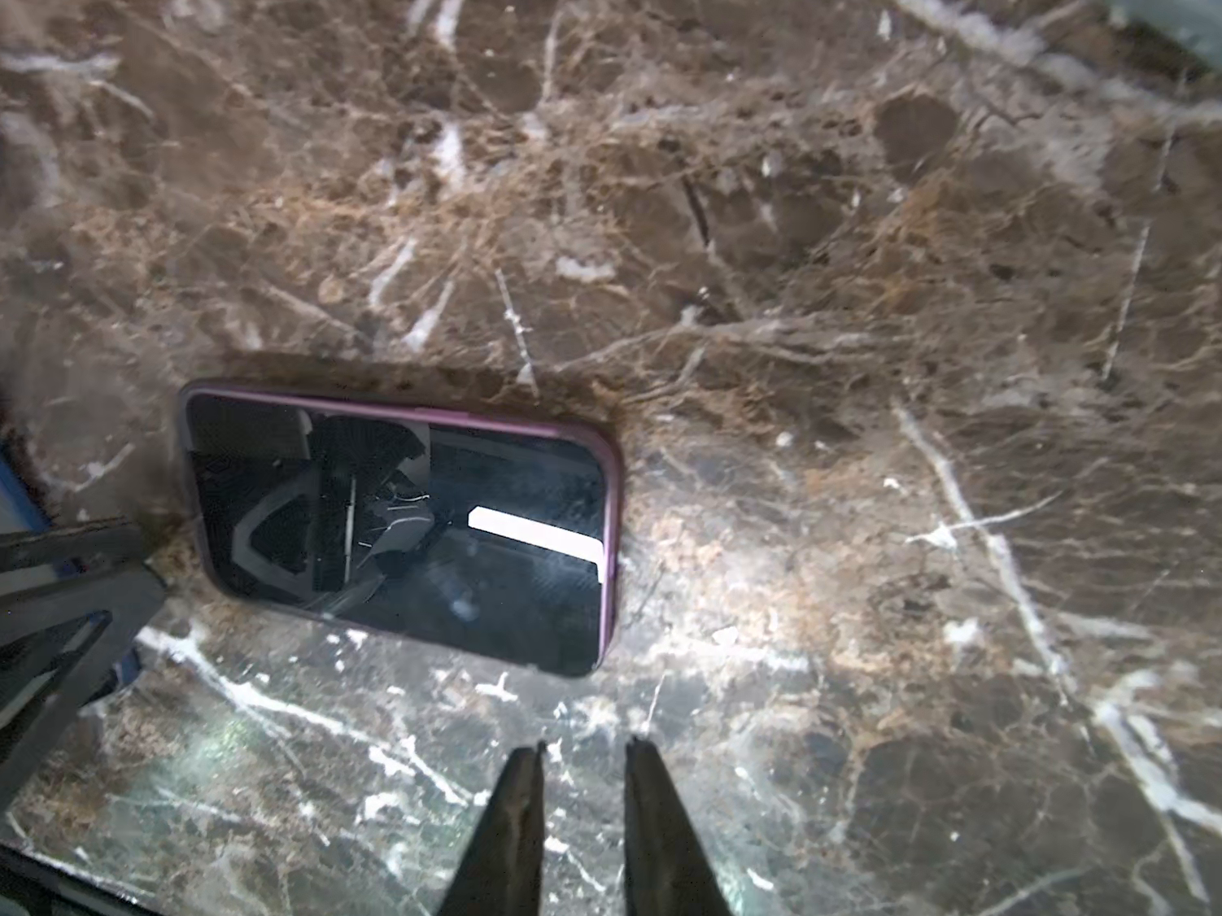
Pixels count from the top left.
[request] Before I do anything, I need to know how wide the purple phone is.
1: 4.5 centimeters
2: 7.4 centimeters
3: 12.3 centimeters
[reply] 2
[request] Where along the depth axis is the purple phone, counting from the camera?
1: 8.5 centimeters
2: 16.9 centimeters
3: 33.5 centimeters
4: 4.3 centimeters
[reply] 2
